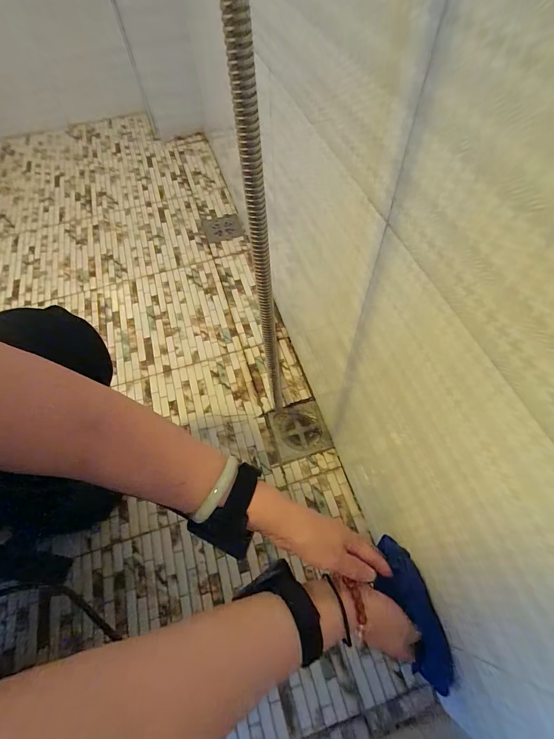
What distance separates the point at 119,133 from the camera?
1.180 metres

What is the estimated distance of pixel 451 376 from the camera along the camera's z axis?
226 mm

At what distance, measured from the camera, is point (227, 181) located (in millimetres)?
1092

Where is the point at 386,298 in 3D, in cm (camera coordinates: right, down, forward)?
(9.3, -6.0, 28.8)

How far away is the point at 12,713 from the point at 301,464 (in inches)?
17.89

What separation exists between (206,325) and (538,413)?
26.52 inches

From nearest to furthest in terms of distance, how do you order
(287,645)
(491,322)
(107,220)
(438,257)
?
1. (491,322)
2. (438,257)
3. (287,645)
4. (107,220)

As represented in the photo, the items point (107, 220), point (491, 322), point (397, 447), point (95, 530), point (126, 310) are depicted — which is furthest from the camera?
point (107, 220)

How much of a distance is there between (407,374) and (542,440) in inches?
4.78

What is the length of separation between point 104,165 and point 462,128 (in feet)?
3.980

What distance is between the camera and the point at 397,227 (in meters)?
0.242

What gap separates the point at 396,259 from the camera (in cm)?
25.5

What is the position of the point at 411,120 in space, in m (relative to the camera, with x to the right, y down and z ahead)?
(0.080, -0.149, 0.204)

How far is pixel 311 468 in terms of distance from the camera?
598 millimetres

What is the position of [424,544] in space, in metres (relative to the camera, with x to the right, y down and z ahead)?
(0.149, 0.177, 0.344)

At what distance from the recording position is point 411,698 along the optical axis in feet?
1.431

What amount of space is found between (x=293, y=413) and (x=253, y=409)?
0.262 feet

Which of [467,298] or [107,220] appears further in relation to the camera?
[107,220]

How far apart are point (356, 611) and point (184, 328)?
0.612m

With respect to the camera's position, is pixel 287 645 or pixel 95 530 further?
pixel 95 530

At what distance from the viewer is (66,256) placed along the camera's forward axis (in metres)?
0.874

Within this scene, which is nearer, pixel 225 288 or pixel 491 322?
pixel 491 322

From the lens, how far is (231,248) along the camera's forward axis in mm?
894
